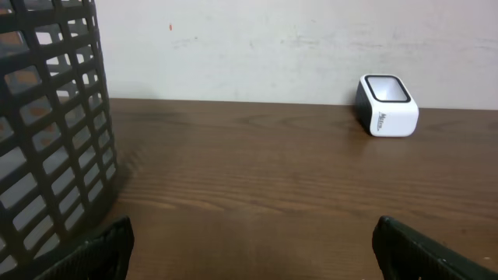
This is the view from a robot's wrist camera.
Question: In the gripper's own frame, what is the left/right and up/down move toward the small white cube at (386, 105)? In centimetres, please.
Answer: 24.3 centimeters right, 7.0 centimeters down

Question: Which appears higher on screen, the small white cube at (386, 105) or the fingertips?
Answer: the small white cube at (386, 105)

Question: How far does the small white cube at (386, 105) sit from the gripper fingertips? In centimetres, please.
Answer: 44.3 centimeters

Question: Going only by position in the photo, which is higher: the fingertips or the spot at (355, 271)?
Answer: the fingertips

